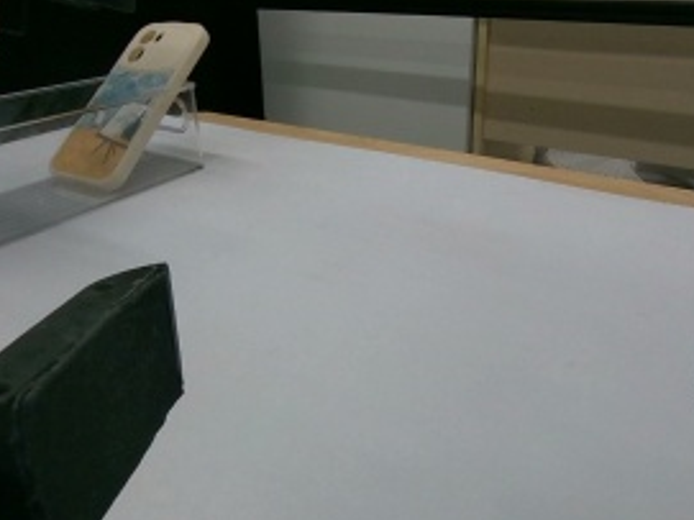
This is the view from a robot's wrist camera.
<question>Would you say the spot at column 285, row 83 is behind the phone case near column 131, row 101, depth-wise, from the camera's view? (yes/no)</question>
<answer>yes</answer>
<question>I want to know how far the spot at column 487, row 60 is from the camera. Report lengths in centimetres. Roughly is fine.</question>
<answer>about 146 centimetres</answer>
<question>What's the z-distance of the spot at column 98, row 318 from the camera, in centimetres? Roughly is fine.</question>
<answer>about 7 centimetres</answer>
